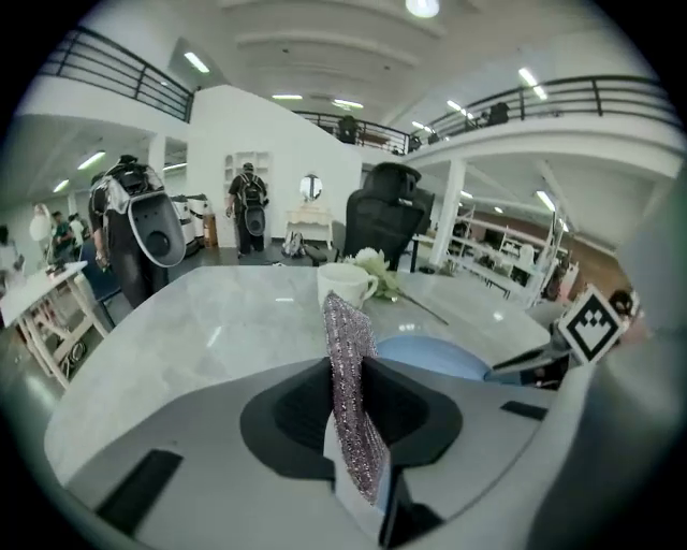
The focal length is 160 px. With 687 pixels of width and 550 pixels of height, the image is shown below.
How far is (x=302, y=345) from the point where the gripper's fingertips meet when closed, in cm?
17.2

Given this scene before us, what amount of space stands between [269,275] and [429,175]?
5069 millimetres

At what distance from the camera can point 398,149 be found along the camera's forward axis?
3.90 meters

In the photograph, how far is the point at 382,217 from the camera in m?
0.75

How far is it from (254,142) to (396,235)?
3.53m

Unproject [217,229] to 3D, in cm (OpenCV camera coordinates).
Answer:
(-258.2, -94.9, 267.1)

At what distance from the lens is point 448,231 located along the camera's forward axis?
9.732ft

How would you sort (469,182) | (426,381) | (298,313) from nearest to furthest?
(426,381), (298,313), (469,182)

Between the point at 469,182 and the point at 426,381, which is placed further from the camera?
the point at 469,182

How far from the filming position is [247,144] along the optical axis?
236.6cm

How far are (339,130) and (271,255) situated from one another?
3928mm

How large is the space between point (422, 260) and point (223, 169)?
4.57 m

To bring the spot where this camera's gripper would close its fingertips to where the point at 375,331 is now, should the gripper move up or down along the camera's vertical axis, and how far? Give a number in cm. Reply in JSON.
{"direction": "down", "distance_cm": 5.3}

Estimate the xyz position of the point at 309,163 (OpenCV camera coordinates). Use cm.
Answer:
(-75.0, -229.1, 285.8)

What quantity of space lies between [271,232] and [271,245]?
0.28 meters

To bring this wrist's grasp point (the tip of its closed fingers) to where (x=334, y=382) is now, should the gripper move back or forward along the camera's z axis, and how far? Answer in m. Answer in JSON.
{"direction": "back", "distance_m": 0.019}

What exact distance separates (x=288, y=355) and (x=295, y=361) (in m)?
0.02

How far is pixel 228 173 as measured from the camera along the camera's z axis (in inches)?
97.79

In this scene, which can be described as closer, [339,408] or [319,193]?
[339,408]

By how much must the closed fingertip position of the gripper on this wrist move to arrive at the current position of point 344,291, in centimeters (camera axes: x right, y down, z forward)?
(-1.3, -2.7, 17.4)

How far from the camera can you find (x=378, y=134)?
373.1cm

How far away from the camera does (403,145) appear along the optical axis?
12.643 feet

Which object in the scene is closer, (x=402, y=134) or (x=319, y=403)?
(x=319, y=403)

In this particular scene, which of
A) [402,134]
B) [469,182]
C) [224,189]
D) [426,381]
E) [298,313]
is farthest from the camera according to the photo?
[402,134]

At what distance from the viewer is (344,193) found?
3.27 metres

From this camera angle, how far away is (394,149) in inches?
152.43

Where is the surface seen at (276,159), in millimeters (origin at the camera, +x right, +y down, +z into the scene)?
(-1389, -2321, 2651)
